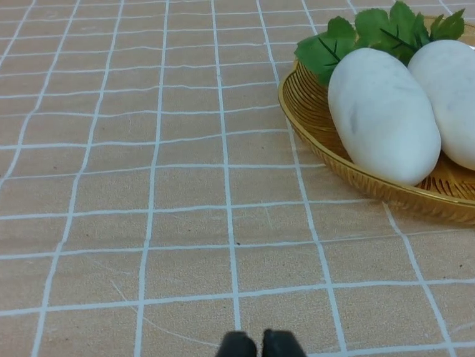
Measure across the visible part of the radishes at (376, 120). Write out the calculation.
Actual size ~ 5.5 cm
Endpoints: (339, 136), (428, 99)
Size in the image = sqrt((428 - 339)**2 + (136 - 99)**2) = 96 px
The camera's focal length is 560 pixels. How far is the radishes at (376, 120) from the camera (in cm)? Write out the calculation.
Depth = focal length * actual size / size in the image = 560 * 5.5 / 96 = 32.1 cm
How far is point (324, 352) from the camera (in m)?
0.261
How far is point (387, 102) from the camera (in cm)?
32.8
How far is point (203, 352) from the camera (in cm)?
26.0
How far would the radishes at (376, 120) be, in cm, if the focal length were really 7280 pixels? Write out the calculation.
Depth = focal length * actual size / size in the image = 7280 * 5.5 / 96 = 417.1 cm
